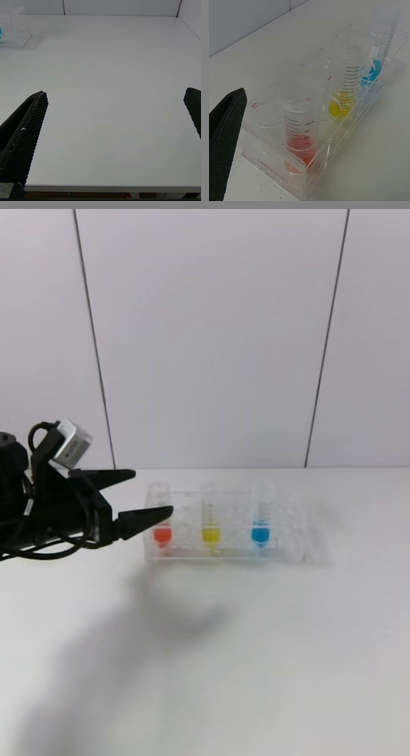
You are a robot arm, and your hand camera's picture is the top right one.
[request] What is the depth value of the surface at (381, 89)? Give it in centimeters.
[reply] 33.2 cm.
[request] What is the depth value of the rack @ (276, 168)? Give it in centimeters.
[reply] 21.2 cm.
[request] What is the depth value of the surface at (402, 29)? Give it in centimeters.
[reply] 45.2 cm.
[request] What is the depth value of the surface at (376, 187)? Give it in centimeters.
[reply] 23.3 cm.
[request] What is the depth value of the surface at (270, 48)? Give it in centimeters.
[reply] 39.2 cm.
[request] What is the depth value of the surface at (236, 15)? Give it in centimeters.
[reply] 37.6 cm.
